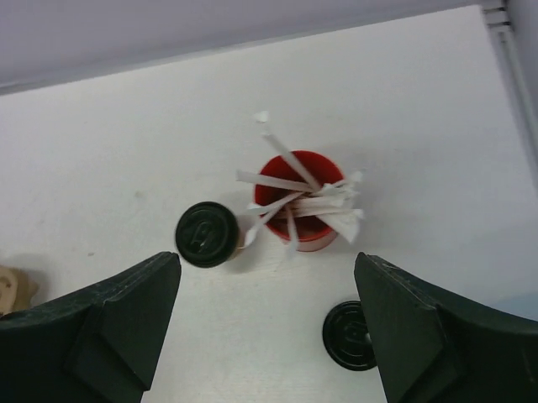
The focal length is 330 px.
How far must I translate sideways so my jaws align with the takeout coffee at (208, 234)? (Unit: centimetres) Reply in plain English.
7.4cm left or so.
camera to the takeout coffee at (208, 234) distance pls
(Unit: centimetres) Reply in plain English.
Its depth is about 43.2cm.
